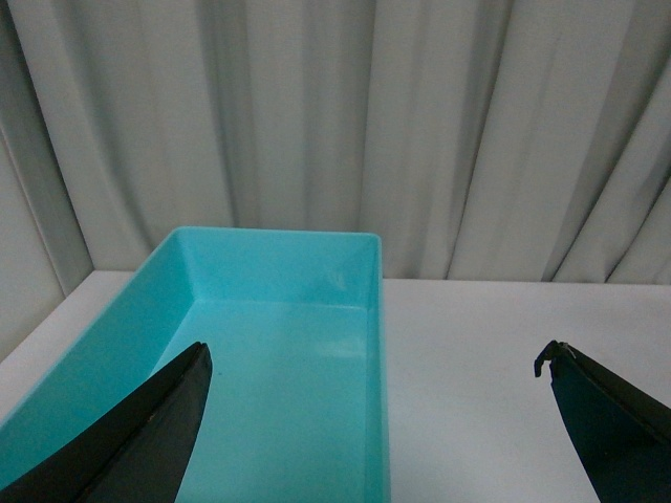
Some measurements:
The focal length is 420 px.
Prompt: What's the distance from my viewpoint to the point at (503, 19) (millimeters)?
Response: 408 millimeters

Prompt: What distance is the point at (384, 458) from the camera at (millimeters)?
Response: 243 millimeters

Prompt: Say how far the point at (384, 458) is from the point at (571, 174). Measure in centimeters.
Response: 40.3 centimeters

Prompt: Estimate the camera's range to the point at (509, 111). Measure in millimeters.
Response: 438 millimeters

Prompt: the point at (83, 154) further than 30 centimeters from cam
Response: yes

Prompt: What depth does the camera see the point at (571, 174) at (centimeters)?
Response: 48.0 centimeters

